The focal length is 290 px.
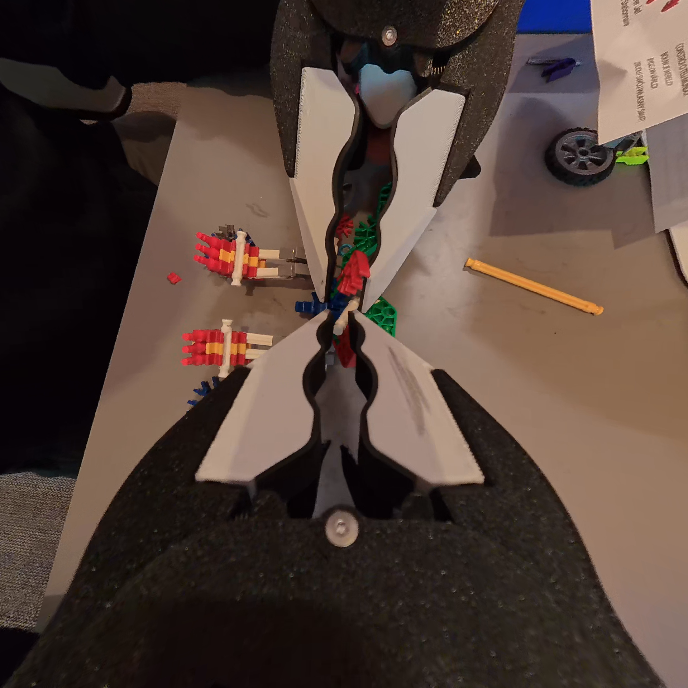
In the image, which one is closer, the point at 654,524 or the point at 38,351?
the point at 654,524

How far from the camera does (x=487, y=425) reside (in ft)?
0.250

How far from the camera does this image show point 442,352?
18.5 centimetres

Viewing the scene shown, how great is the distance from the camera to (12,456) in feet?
0.816

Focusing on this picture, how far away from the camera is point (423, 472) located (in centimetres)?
6.5

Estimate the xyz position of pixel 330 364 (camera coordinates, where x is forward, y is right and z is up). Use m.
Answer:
(0.182, -0.009, -0.013)

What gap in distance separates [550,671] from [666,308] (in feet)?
0.773

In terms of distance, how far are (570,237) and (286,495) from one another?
9.41 inches

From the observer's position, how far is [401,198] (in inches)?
5.19

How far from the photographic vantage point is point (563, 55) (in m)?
0.238

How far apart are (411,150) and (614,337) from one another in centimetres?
16.9

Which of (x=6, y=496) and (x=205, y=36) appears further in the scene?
(x=6, y=496)

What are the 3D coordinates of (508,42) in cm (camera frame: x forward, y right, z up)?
(10.6, 6.0, 11.1)

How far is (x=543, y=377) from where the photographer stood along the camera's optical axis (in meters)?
0.176

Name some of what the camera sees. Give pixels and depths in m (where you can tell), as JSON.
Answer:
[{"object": "red connector", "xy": [355, 273], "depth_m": 0.147}, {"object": "wheel", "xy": [581, 156], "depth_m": 0.206}, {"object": "white rod", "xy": [344, 313]}]

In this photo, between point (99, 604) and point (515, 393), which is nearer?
point (99, 604)

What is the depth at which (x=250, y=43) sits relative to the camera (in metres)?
0.229

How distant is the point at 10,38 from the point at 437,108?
13.28 inches
